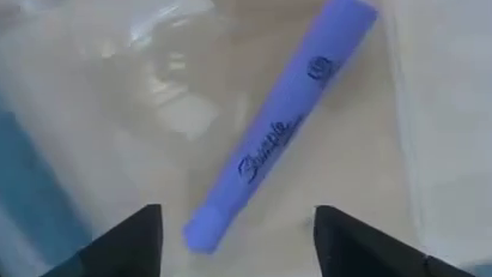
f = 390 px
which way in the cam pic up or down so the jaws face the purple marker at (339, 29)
Up.
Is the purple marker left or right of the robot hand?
Right.
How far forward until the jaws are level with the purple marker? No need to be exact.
48 millimeters.
